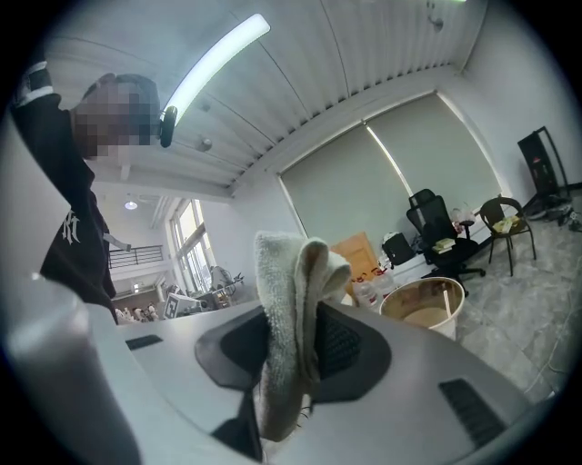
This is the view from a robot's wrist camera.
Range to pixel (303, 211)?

2391 millimetres.

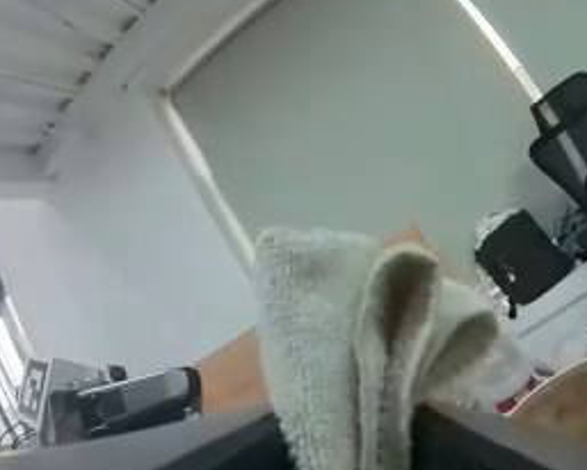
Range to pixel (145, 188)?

2137 millimetres.

